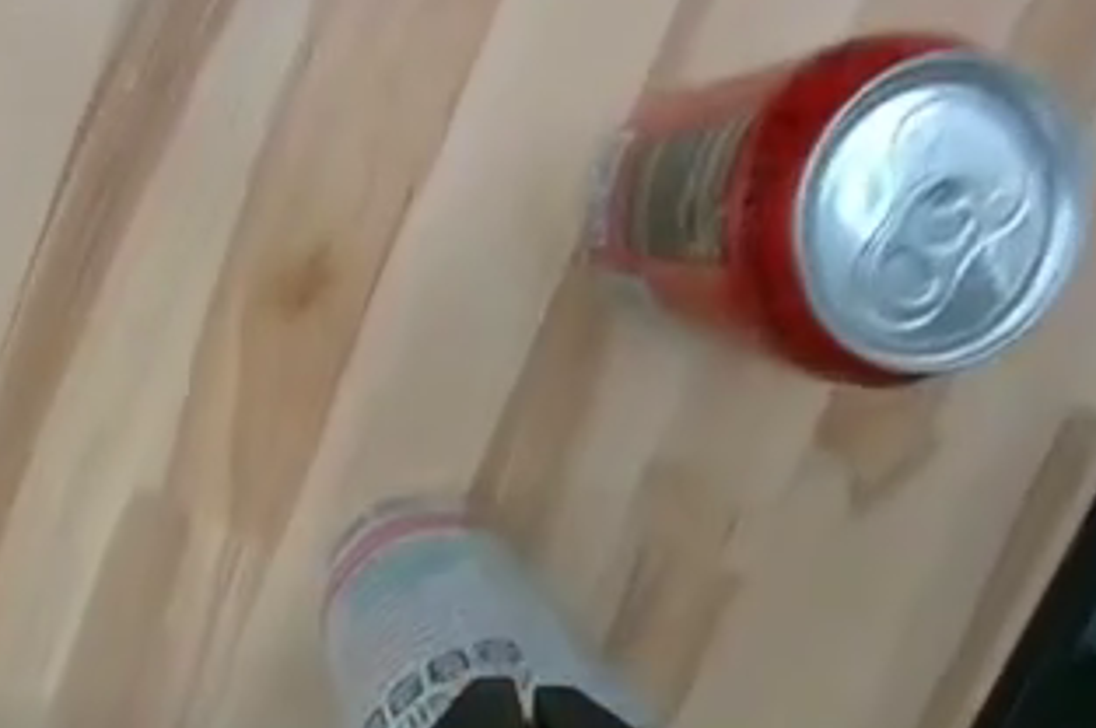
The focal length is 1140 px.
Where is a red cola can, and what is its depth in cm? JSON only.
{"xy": [845, 190], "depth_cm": 19.3}
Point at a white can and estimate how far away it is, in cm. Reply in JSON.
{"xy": [439, 621], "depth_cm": 21.6}
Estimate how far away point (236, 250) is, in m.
0.297
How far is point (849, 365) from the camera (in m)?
0.207
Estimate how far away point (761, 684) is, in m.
0.355
